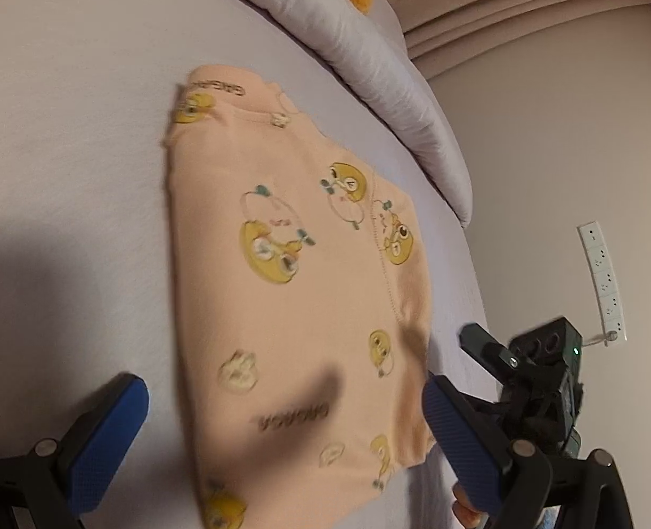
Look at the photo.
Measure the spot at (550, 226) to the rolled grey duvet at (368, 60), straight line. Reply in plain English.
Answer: roughly 0.928 m
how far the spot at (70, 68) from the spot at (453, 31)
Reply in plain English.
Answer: Somewhere around 1.308 m.
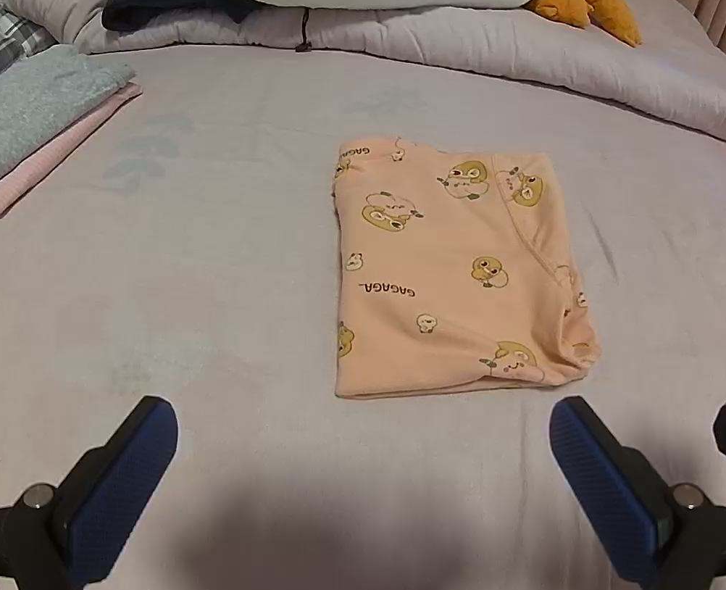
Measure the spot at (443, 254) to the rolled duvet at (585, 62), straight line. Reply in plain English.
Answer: roughly 0.426 m
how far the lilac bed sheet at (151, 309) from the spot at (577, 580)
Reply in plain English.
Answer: Somewhere around 0.317 m.
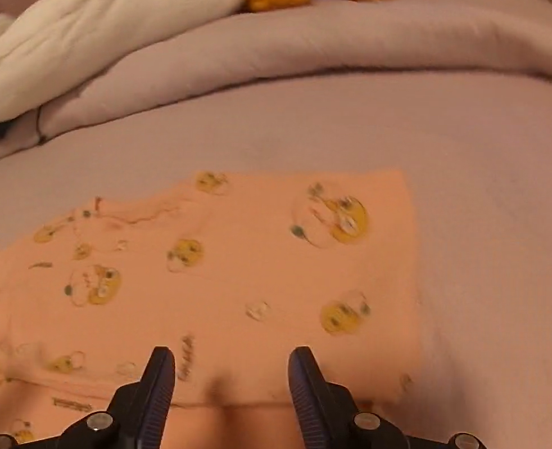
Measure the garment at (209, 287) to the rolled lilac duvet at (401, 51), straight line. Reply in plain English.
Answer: roughly 0.321 m
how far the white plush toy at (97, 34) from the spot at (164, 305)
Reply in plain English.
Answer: Somewhere around 0.386 m.
